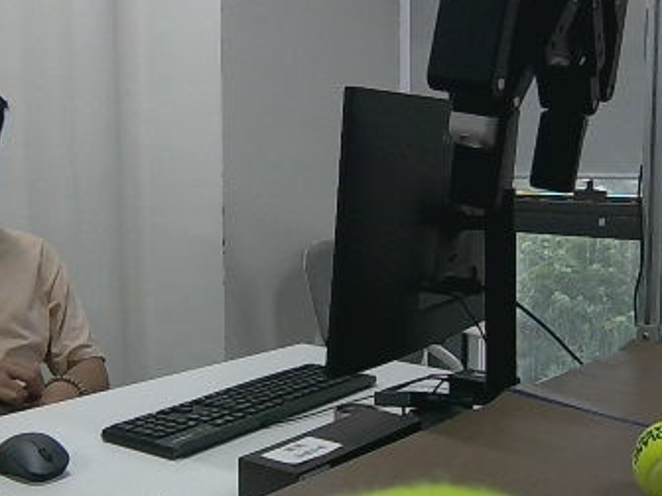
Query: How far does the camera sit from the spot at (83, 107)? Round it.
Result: Approximately 240 cm.
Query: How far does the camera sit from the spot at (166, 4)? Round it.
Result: Approximately 233 cm.
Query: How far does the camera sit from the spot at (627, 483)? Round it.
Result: Approximately 77 cm.
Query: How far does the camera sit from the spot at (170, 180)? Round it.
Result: Approximately 238 cm.
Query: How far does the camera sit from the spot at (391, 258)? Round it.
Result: Approximately 105 cm.
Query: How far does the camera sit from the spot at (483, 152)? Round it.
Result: Approximately 35 cm.
